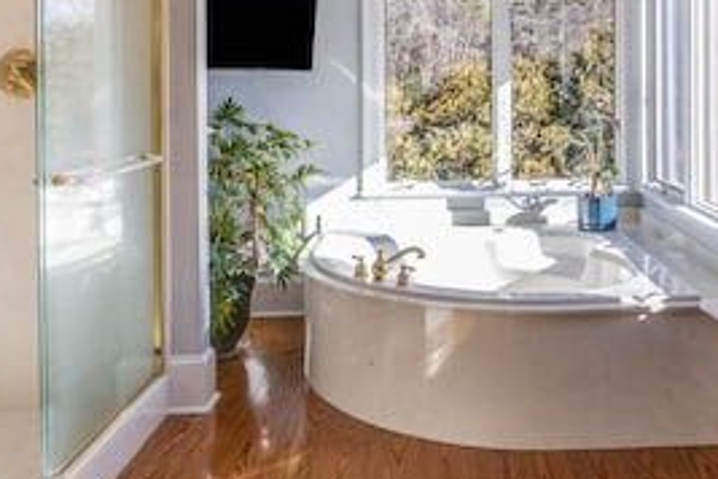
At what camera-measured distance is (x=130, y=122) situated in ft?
9.95

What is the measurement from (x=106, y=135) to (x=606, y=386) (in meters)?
1.87

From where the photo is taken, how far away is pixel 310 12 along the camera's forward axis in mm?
4190

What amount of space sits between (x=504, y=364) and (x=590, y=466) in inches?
16.6

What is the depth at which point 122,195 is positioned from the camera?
3003 millimetres

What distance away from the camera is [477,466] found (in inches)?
109

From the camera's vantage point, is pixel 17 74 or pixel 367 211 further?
pixel 367 211

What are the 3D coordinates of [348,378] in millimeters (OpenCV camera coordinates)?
(-20, 506, 3237)

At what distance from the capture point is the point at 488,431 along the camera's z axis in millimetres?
2881

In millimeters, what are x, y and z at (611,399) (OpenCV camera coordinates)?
(865, 536, 2786)

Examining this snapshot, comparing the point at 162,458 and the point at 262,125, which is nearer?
the point at 162,458

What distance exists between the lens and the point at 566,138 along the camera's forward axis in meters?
4.36

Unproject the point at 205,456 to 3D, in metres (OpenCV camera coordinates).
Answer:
(-0.49, 0.71, 3.02)

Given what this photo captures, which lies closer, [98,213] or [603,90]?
[98,213]

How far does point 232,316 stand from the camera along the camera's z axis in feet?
12.8

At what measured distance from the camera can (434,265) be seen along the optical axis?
397cm

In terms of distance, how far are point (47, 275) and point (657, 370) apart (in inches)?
76.9

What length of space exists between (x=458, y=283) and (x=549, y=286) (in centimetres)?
44

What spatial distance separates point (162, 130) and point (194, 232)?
415 millimetres

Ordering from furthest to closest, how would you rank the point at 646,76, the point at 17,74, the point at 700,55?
the point at 646,76 → the point at 700,55 → the point at 17,74

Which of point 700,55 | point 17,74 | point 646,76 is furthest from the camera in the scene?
point 646,76

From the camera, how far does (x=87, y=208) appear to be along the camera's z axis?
277 centimetres

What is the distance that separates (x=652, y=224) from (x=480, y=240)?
2.92ft
